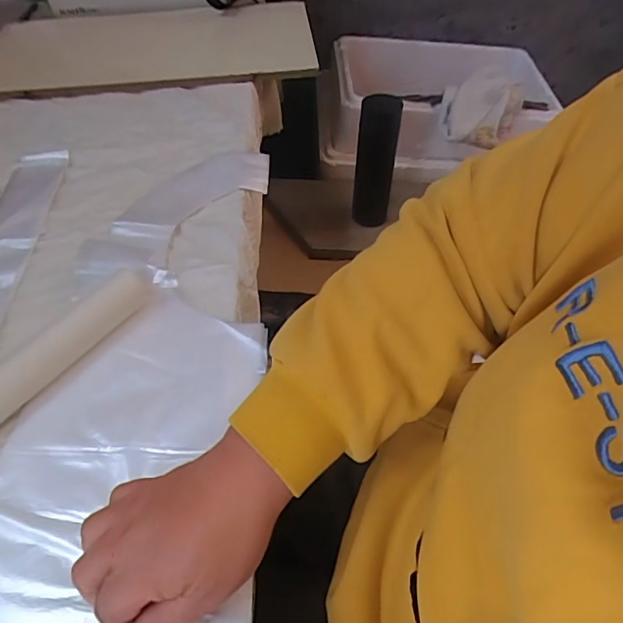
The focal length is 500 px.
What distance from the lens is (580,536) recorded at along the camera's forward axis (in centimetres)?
18.5

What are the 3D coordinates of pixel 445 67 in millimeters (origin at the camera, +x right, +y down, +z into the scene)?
(288, -524, 1070)

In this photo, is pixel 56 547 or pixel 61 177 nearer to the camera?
pixel 56 547

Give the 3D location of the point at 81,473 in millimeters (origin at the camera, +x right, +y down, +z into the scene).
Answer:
(-173, 122, 374)

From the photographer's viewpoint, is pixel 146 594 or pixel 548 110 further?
pixel 548 110

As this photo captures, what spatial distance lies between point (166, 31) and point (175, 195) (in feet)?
1.270

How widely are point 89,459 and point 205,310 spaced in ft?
0.520

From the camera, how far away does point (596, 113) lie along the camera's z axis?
9.72 inches

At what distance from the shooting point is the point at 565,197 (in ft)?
0.821

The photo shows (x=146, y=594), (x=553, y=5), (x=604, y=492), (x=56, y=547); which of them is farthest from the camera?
(x=553, y=5)

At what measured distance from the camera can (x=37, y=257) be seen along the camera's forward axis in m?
0.507

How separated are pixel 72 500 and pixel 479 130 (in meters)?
0.824

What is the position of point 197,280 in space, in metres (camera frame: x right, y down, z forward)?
(-0.111, -0.030, 0.487)

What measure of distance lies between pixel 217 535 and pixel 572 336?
0.210m

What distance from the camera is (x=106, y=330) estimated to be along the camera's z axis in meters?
0.451

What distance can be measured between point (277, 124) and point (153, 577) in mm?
783

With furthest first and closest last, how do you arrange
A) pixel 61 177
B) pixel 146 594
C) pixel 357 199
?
pixel 357 199
pixel 61 177
pixel 146 594

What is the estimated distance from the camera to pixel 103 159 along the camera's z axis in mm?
595

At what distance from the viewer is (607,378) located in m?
0.193

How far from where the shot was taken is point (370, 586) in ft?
1.139

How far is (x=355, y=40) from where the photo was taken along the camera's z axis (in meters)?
0.981

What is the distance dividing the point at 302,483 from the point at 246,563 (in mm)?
54
